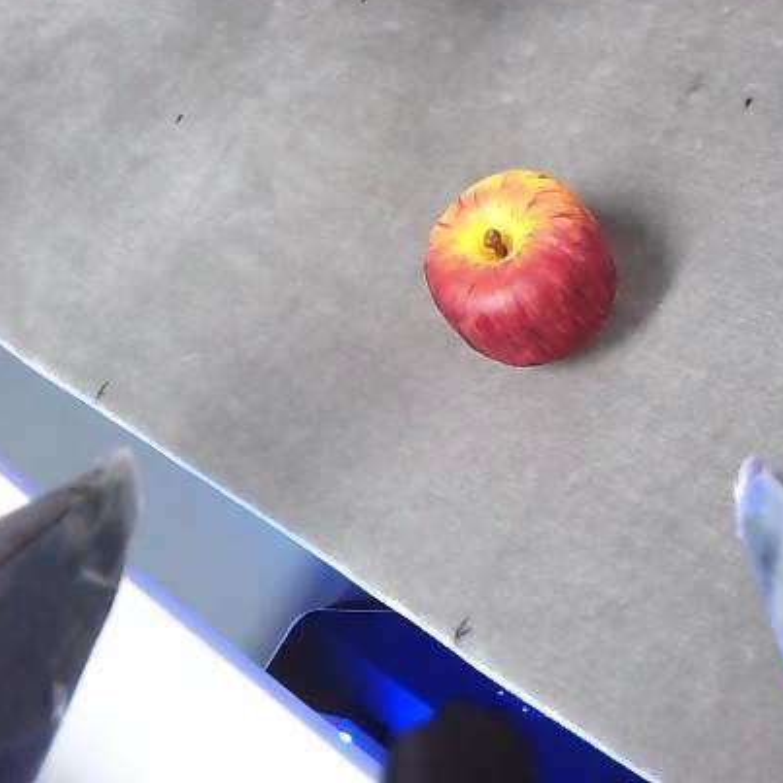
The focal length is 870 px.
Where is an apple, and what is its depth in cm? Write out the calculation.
Pixel: (517, 253)
Edge pixels: (457, 199), (587, 341)
Size in pixels = √((587 - 457)² + (341 - 199)²) = 193 px
Real size ≈ 7.3 cm
Distance = focal length · real size / size in pixels = 870 · 7.3 / 193 = 32.9 cm
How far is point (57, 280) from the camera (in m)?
0.476
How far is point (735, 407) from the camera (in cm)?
33.2
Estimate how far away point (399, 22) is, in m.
0.466
